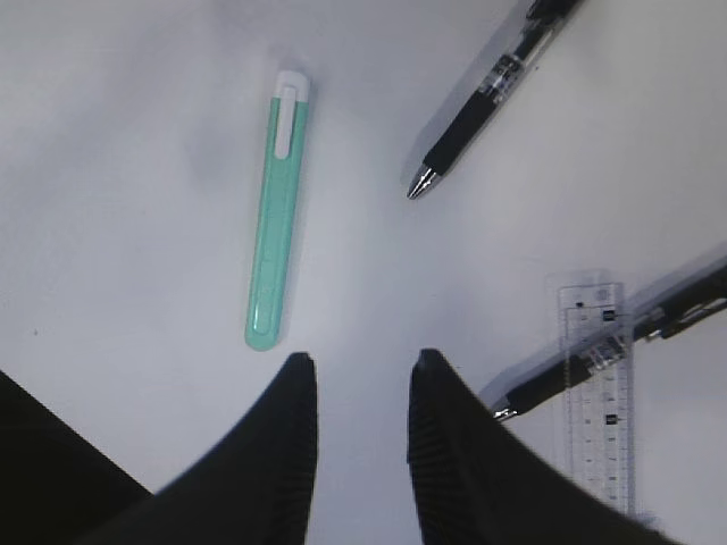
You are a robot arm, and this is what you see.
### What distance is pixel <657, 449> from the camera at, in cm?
27.3 centimeters

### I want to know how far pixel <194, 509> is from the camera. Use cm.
6.6 centimeters

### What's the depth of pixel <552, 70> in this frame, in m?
0.243 meters

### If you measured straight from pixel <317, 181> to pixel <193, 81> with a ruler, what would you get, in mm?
70 millimeters

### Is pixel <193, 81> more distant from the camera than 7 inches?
Yes

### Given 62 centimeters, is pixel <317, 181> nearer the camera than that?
Yes

